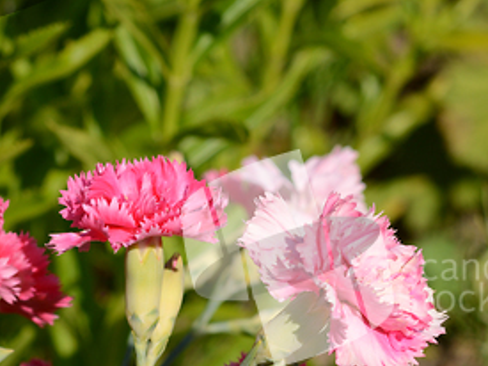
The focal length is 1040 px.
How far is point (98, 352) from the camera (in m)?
0.377
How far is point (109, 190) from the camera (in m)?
0.212
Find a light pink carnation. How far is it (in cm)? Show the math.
Location: (348, 279)
Edges: (258, 203), (426, 345)
Apparent size = √((426 - 258)² + (345 - 203)²) = 220 px
Real size ≈ 4.4 cm
Distance from the camera = focal length · real size / apparent size = 1040 · 4.4 / 220 = 20.8 cm
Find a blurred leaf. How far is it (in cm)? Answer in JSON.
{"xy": [57, 66], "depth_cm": 32.4}
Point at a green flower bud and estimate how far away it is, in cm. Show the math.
Location: (167, 306)
Edges: (153, 361), (178, 254)
Apparent size = √((178 - 153)² + (361 - 254)²) = 110 px
Real size ≈ 2.4 cm
Distance from the camera = focal length · real size / apparent size = 1040 · 2.4 / 110 = 22.7 cm
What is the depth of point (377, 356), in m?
0.208
